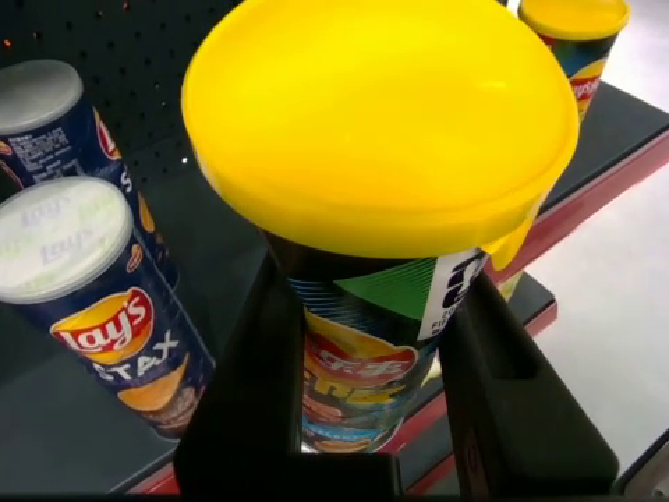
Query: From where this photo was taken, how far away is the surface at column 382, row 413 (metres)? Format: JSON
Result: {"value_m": 0.116}
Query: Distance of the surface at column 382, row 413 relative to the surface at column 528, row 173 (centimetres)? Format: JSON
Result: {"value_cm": 7.7}
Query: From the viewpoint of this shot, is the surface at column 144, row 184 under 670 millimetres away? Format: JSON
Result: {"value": true}
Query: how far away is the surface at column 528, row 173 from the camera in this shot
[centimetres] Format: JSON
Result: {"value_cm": 6.1}
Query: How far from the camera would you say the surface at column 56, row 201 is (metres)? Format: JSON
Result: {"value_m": 0.209}
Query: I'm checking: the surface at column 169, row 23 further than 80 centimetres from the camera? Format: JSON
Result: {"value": false}
